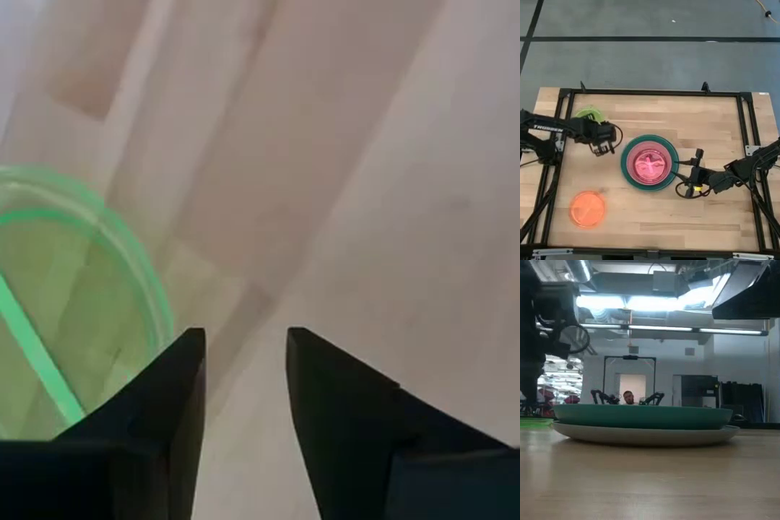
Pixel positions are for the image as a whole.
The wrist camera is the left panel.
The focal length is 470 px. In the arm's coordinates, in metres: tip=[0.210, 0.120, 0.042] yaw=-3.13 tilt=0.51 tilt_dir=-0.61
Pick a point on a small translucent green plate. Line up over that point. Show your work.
Small translucent green plate: at (31, 325)
Going straight down, the gripper lands at: (300, 309)
Gap right in the image ~ -0.122 m
Gap up in the image ~ -0.015 m
Image right, in the arm's axes = (cos(yaw), sin(yaw)) = (cos(-3.13), sin(-3.13)) = (-1.000, -0.012)
Image up, in the arm's axes = (-sin(yaw), cos(yaw)) = (0.012, -1.000)
Move = gap right * image right + gap up * image up = -0.122 * (-1.000, -0.012) + (-0.015) * (0.012, -1.000) = (0.122, 0.016) m
Target = tip + move = (0.210, 0.120) + (0.122, 0.016) = (0.332, 0.136) m
Length of the move = sqrt(0.122**2 + 0.016**2) = 0.123 m
Lined up already (within 0.02 m)? 0.123 >= 0.02, so no
